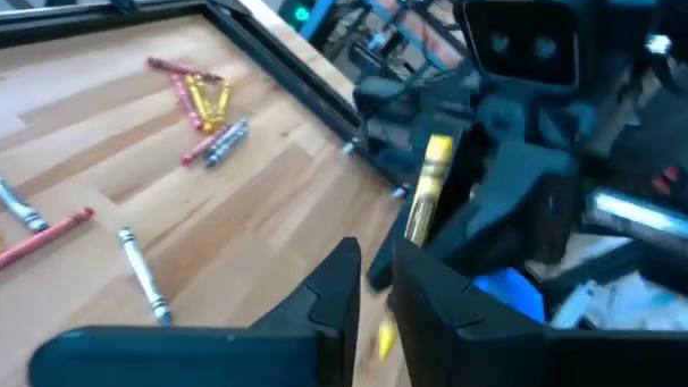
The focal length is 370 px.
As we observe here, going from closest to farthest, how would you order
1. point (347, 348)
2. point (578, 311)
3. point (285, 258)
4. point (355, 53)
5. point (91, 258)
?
point (347, 348)
point (91, 258)
point (285, 258)
point (578, 311)
point (355, 53)

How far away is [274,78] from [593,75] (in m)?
0.50

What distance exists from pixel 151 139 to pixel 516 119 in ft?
1.16

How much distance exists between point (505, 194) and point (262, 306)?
26.9 centimetres

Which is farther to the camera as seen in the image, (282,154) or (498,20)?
(282,154)

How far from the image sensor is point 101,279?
10.97 inches

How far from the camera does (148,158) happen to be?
1.194ft

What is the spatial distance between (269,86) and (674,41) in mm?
487

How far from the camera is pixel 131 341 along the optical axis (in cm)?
3.4

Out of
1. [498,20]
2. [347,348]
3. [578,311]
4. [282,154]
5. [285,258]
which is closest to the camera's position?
[347,348]

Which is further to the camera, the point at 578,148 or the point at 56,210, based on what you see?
the point at 56,210

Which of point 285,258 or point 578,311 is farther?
point 578,311

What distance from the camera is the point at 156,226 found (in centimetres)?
32.8

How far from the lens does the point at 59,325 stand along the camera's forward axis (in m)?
0.25

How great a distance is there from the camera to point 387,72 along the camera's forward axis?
2.56 meters

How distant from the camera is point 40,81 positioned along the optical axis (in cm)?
34.3

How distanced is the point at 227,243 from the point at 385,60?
2.38m

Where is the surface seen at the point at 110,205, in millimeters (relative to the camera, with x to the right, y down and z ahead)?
(-201, 11, 315)

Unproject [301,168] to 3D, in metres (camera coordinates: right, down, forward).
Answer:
(-0.057, -0.033, 0.492)

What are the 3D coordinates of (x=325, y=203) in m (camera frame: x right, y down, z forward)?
(-0.024, 0.013, 0.479)

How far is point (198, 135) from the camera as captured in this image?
16.52 inches

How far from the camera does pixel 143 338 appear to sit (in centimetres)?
3.4

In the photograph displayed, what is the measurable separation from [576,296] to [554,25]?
1.879 feet
